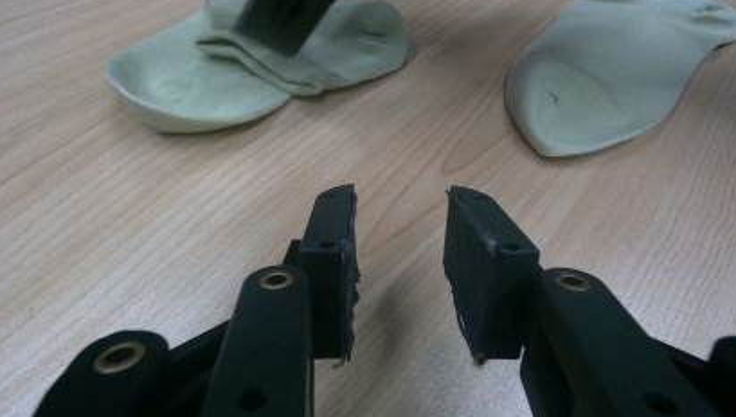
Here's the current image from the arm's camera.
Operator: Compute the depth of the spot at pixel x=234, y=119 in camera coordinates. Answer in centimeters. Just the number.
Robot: 16.1
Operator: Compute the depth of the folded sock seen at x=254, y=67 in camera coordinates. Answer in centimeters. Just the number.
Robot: 17.6
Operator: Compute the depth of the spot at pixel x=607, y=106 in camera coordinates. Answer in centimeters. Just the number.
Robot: 17.9
